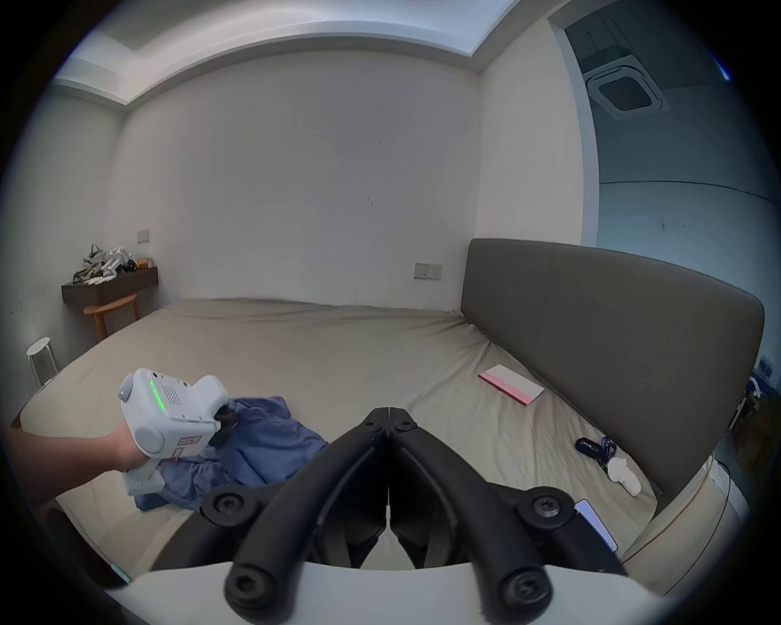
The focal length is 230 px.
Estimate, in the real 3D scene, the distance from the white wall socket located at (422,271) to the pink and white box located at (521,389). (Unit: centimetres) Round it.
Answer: 95 centimeters.
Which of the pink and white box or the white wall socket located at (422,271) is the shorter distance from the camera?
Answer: The pink and white box.
